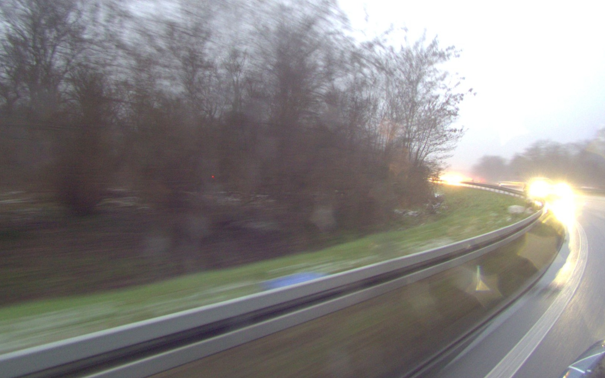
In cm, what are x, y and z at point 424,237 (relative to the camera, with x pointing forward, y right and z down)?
(728, 231, 88)

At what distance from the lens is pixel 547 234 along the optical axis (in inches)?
386

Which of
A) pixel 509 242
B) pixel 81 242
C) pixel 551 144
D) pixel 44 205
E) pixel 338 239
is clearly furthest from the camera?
pixel 44 205

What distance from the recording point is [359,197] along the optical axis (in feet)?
53.4

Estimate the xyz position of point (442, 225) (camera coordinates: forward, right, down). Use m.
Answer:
(8.52, 3.09, 0.77)

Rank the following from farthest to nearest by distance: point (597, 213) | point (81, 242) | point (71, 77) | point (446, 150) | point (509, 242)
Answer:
point (446, 150) → point (597, 213) → point (81, 242) → point (509, 242) → point (71, 77)

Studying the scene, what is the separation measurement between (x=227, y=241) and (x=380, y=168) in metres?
10.4

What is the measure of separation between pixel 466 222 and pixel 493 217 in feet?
5.11

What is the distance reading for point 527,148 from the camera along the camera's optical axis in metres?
9.86

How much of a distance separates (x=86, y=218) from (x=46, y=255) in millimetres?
3141

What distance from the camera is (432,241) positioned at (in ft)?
23.3

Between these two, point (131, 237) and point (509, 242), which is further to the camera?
point (131, 237)

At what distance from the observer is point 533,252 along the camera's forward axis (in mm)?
7510

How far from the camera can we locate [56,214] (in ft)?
45.7

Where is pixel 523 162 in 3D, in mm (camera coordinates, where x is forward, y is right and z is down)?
(10050, 5701, -664)

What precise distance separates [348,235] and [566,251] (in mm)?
6645

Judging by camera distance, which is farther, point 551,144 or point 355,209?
point 355,209

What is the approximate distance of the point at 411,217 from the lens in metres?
20.6

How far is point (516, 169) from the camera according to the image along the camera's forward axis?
32.6ft

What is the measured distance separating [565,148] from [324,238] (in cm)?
691

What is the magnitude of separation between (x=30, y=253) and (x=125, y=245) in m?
1.97

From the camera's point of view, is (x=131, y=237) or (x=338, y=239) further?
(x=338, y=239)

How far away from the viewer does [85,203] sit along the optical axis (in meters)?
11.3
